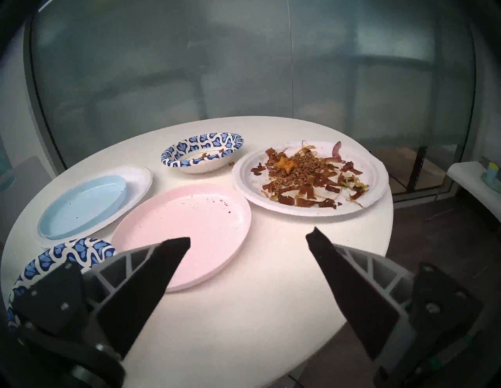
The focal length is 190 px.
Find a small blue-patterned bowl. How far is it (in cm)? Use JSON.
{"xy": [206, 144], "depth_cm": 48.3}
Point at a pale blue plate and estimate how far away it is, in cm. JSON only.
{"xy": [86, 205], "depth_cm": 33.0}
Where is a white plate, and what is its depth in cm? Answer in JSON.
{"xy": [366, 162], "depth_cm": 32.6}
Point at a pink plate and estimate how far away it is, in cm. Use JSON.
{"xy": [211, 214], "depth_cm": 27.5}
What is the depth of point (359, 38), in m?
0.72
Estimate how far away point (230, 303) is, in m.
0.17
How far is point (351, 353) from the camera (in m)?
0.61
